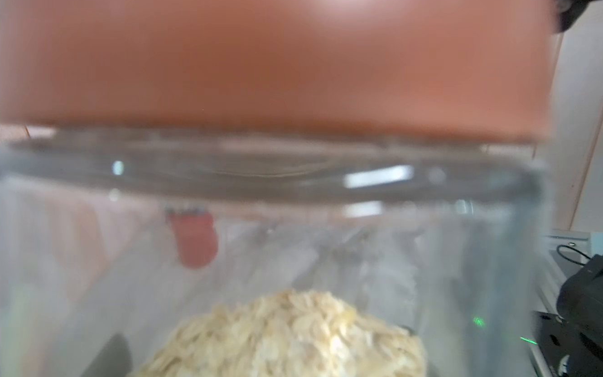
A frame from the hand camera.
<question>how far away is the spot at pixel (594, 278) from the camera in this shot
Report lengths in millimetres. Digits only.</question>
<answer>341</answer>
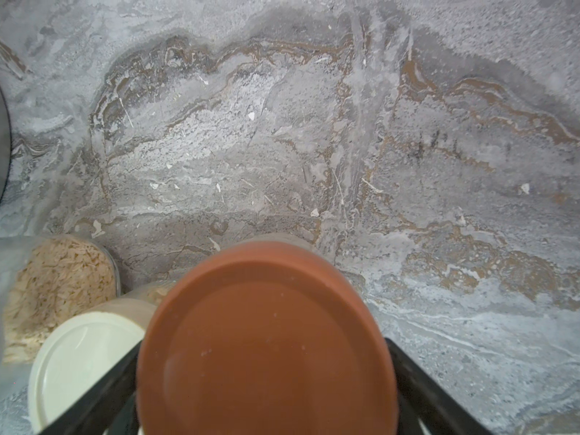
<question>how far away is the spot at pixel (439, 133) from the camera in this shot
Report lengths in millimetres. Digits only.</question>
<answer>188</answer>
